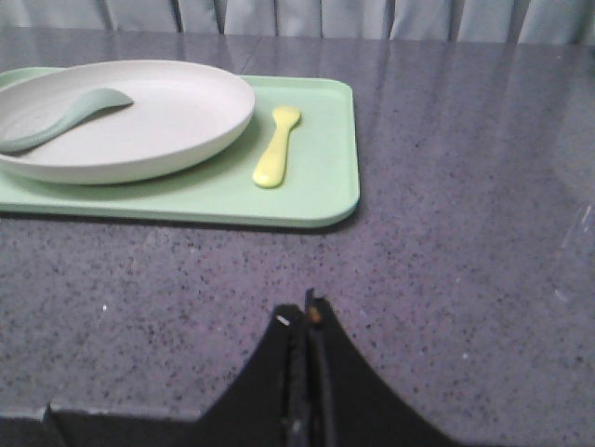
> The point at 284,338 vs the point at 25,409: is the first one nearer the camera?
yes
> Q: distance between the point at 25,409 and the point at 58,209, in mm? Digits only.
137
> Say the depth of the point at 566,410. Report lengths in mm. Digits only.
193
